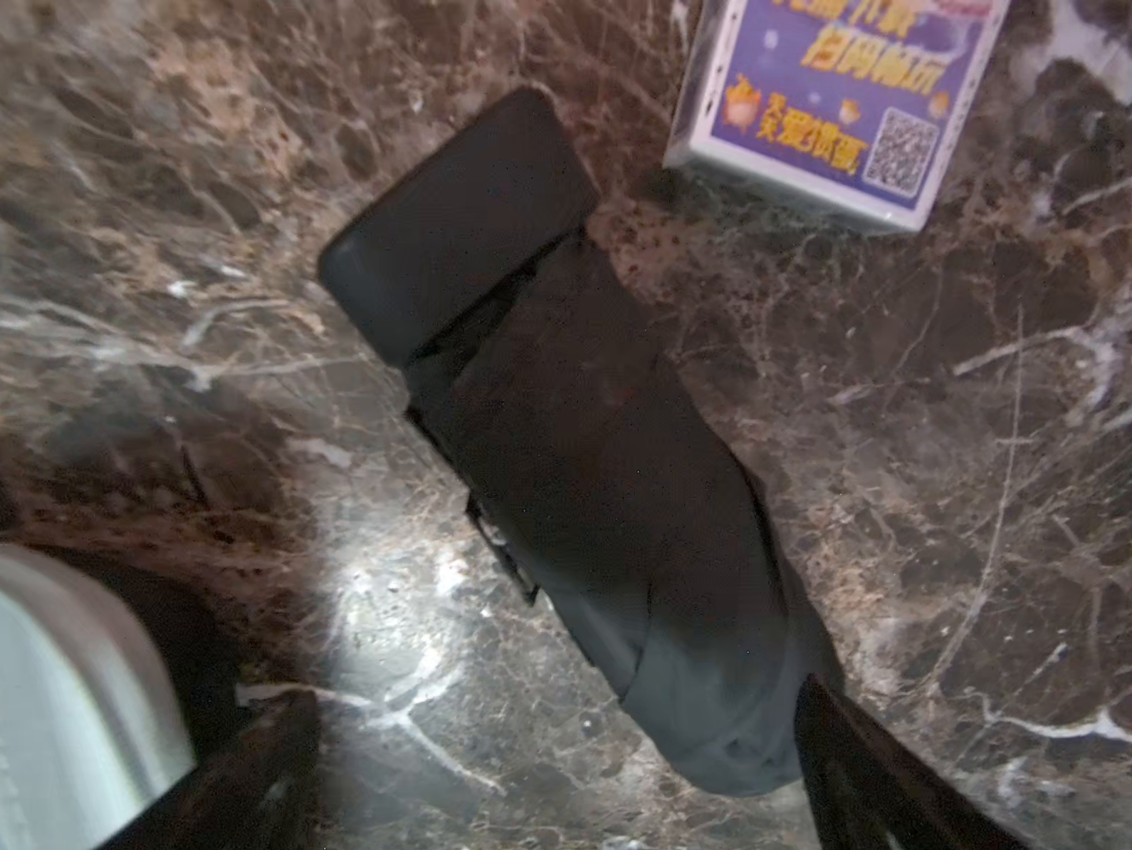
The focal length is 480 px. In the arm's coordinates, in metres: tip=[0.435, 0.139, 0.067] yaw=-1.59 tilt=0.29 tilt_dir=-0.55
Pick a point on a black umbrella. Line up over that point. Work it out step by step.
Black umbrella: at (597, 474)
Spot straight below the gripper: (544, 595)
Error right in the image ≈ 0.005 m
Error up in the image ≈ 0.044 m
Image right, in the arm's axes = (cos(yaw), sin(yaw)) = (cos(-1.59), sin(-1.59)) = (-0.019, -1.000)
Image up, in the arm's axes = (-sin(yaw), cos(yaw)) = (1.000, -0.019)
Move = error right × image right + error up × image up = 0.005 × (-0.019, -1.000) + 0.044 × (1.000, -0.019) = (0.044, -0.006) m
Goal = tip + move = (0.435, 0.139) + (0.044, -0.006) = (0.479, 0.133) m
Distance to move = √(0.044² + (-0.006)²) = 0.044 m
Lined up before the move (within 0.02 m)? 0.044 ≥ 0.02, so no
